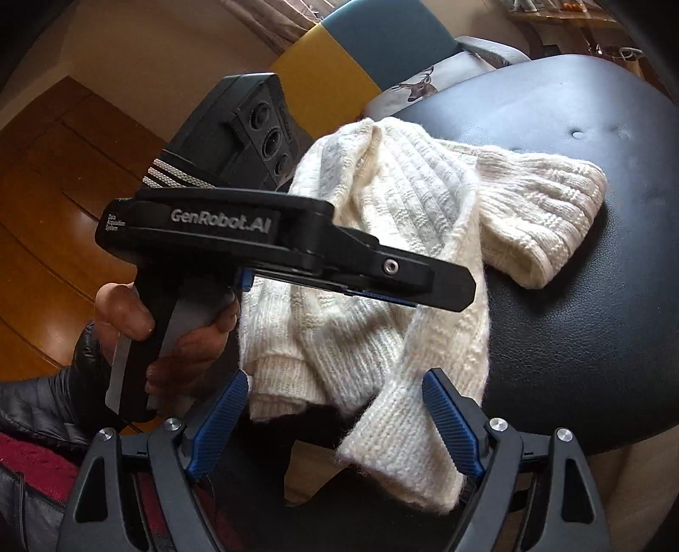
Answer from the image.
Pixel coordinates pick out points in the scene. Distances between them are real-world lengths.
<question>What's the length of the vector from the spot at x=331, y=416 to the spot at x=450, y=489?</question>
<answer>approximately 4.3 in</answer>
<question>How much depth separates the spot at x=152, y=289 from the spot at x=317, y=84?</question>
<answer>approximately 27.1 in</answer>
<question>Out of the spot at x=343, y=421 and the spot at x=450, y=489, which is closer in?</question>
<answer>the spot at x=450, y=489</answer>
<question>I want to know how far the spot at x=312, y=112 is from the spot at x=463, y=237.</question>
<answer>approximately 42.7 in</answer>
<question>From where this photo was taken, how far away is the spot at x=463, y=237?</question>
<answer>approximately 5.2 in</answer>
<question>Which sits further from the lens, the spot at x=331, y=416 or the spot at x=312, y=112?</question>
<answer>the spot at x=312, y=112</answer>
